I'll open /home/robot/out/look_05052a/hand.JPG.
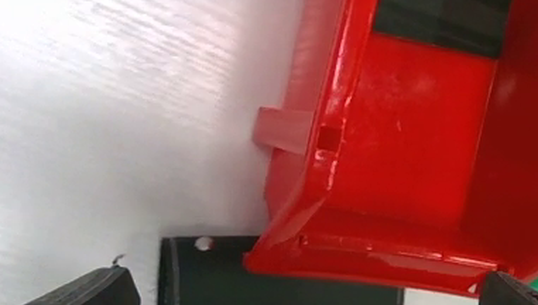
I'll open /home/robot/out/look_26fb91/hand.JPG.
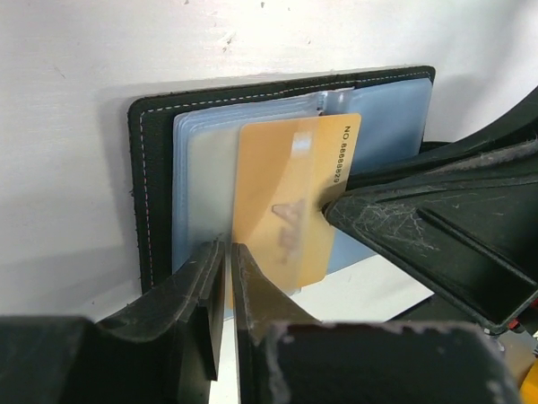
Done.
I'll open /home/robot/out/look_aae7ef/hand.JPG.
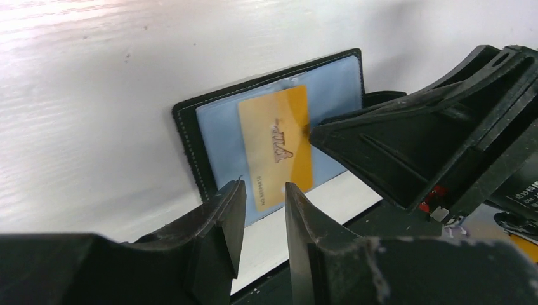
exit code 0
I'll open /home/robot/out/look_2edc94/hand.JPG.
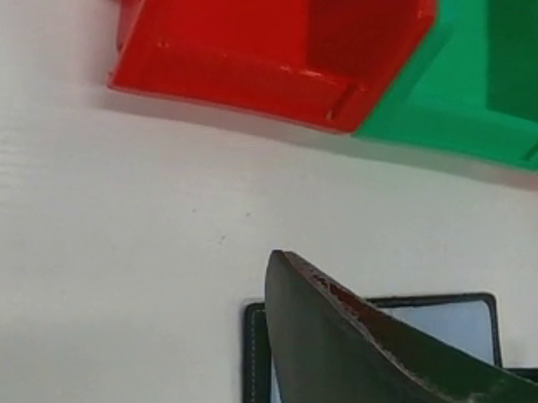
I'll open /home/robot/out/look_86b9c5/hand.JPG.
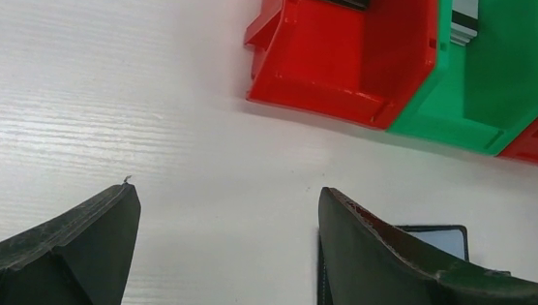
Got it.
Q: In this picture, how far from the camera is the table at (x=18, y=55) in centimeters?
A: 26.4
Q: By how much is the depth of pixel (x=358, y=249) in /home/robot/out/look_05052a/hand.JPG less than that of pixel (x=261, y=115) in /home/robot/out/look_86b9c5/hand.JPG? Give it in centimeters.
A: 10.8
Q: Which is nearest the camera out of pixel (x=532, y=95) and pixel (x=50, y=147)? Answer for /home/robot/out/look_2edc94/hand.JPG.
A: pixel (x=50, y=147)
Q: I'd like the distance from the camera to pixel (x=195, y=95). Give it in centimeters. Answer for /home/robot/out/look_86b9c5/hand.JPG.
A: 31.2
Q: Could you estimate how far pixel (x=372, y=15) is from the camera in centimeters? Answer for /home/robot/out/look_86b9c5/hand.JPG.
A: 37.2
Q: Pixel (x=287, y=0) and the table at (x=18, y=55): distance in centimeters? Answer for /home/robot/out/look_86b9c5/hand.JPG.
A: 18.1
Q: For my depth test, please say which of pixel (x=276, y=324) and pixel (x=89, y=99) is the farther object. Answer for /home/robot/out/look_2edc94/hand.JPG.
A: pixel (x=89, y=99)
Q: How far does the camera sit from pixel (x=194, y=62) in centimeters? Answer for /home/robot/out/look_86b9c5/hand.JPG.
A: 31.4
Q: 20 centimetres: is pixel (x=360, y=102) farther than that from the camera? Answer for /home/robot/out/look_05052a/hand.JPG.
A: yes
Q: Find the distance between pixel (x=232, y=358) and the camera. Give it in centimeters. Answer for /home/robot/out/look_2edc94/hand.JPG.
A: 33.9
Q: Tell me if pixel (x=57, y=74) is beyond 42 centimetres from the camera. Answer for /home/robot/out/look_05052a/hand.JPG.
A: no
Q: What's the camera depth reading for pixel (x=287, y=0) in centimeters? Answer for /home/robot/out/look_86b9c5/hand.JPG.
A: 26.7
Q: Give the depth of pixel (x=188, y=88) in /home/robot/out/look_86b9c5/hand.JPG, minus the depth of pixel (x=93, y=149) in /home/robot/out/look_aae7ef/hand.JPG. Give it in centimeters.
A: 16.6
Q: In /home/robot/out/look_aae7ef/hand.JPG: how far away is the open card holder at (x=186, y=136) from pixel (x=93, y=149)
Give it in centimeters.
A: 4.8
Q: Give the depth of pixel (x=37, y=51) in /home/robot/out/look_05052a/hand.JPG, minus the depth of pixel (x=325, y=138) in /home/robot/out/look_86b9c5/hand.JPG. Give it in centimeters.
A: -11.9
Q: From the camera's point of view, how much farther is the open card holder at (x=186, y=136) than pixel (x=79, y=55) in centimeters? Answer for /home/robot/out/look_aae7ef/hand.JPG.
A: 3.5
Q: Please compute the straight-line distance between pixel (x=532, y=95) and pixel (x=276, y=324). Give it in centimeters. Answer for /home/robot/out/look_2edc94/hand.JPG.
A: 31.6
